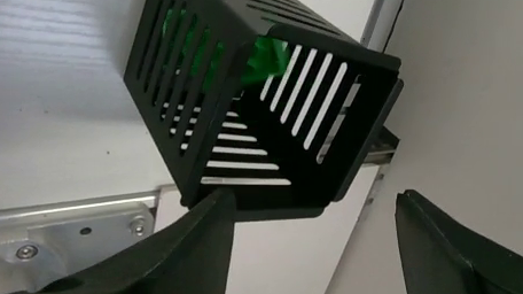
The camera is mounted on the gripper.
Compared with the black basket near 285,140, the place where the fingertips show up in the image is lower.
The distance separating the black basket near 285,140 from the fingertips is 10.1 cm.
